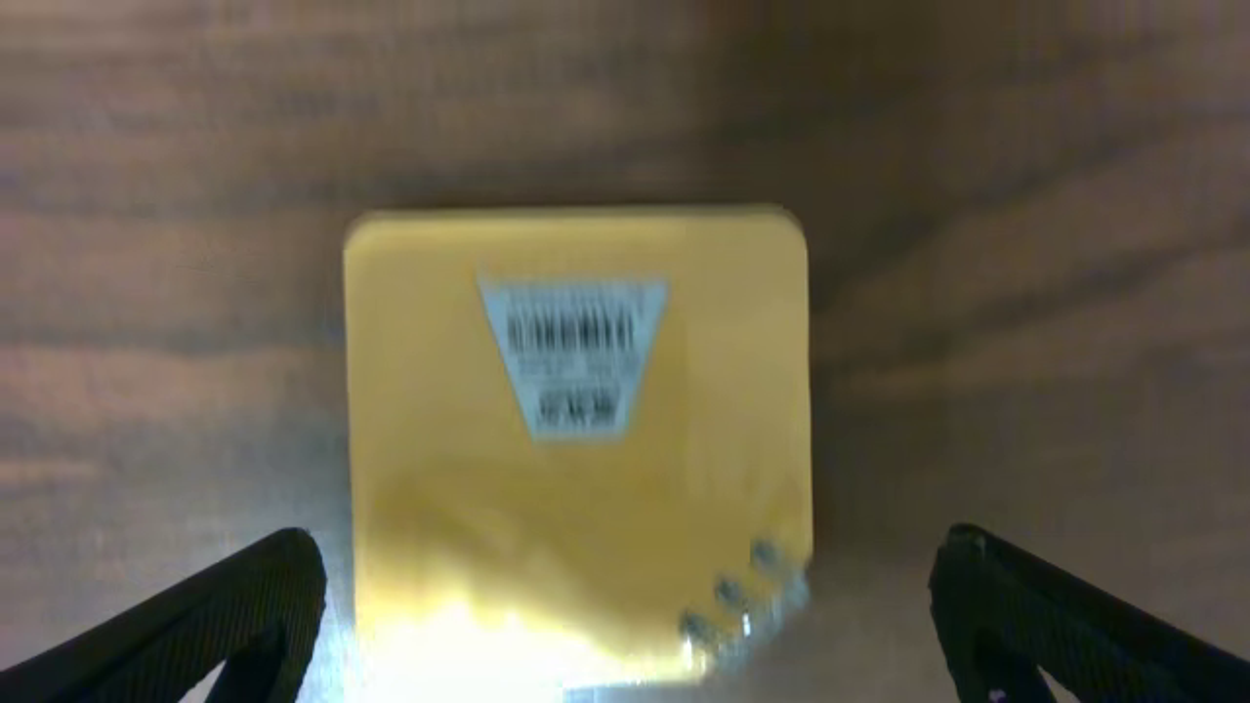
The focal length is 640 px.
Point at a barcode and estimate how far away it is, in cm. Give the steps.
Pixel: (543, 330)
Endpoints: (508, 330), (633, 330)
Span in pixels = 633 - 508 = 125 px
Actual span ~ 2.1 cm
Distance from the camera = focal length * actual span / span in pixels = 640 * 2.1 / 125 = 10.8 cm
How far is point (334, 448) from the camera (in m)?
0.119
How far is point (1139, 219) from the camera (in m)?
0.128
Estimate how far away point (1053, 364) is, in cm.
12.7
